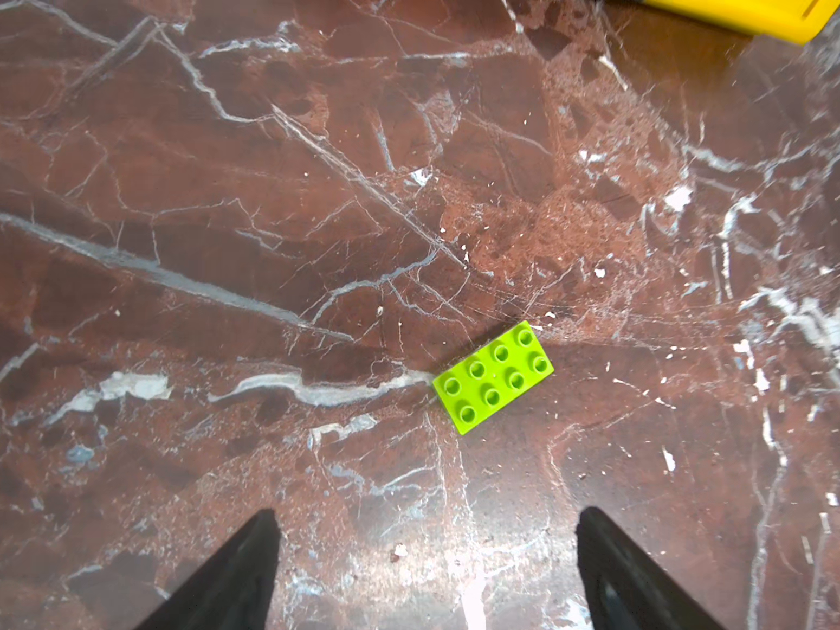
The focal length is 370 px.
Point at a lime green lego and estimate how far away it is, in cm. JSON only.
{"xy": [508, 367], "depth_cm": 20.1}
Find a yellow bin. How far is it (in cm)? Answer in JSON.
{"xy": [793, 21], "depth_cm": 21.7}
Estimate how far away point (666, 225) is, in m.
0.24
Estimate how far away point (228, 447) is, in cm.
18.5
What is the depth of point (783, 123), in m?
0.26
